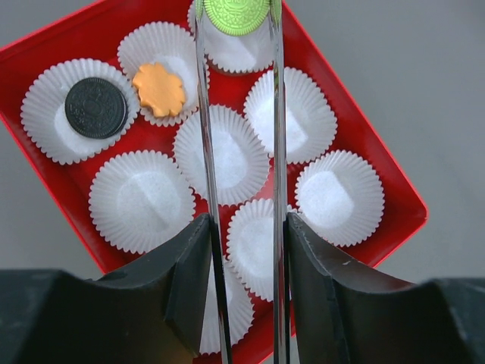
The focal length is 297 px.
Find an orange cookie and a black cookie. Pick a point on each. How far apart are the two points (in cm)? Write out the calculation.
Orange cookie: pixel (160, 89), depth ≈ 23.2 cm
Black cookie: pixel (95, 106), depth ≈ 22.4 cm
Difference across the image ≈ 5.0 cm
Depth difference = 23.2 - 22.4 = 0.8 cm
Total distance = √(difference across the image² + depth difference²) = √(5.0² + 0.8²) = 5.1 cm
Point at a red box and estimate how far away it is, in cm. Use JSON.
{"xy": [394, 183], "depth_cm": 22.1}
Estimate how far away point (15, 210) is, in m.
0.224
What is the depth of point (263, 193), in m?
0.239
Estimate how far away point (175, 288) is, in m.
0.083
